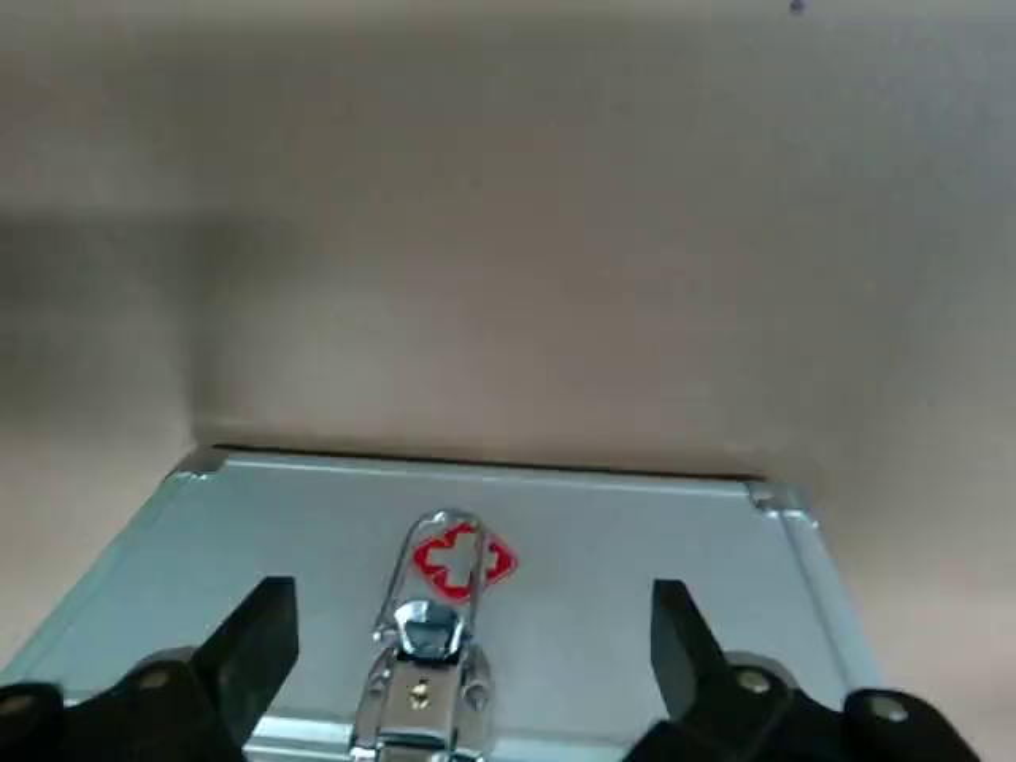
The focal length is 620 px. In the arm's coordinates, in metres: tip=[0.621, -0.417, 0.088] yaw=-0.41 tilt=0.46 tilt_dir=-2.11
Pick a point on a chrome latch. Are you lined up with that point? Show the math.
Chrome latch: pixel (424, 702)
Spot straight below the gripper: (507, 394)
Gap right in the picture ≈ -0.012 m
Gap up in the picture ≈ -0.018 m
Picture right, in the arm's axes = (cos(yaw), sin(yaw)) = (cos(-0.41), sin(-0.41)) = (0.917, -0.399)
Picture up, in the arm's axes = (-sin(yaw), cos(yaw)) = (0.399, 0.917)
Move = gap right × picture right + gap up × picture up = -0.012 × (0.917, -0.399) + (-0.018) × (0.399, 0.917) = (-0.018, -0.012) m
New position = tip + move = (0.621, -0.417) + (-0.018, -0.012) = (0.603, -0.429) m
Length of the move = √((-0.018)² + (-0.012)²) = 0.022 m
Lined up (within 0.02 m)? 0.022 ≥ 0.02, so no
